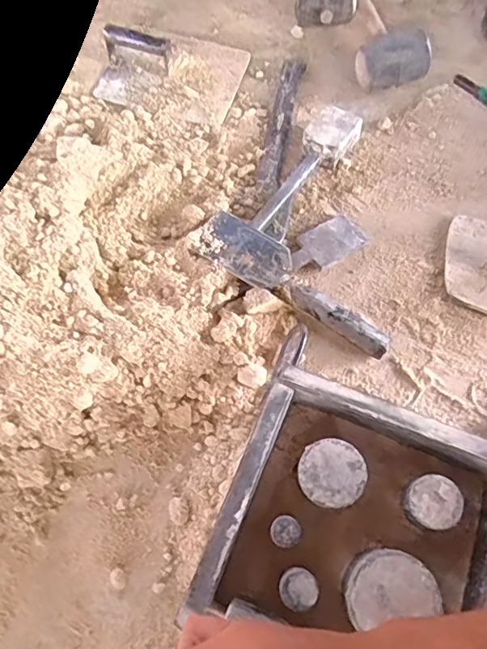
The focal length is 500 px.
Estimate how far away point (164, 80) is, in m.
0.731
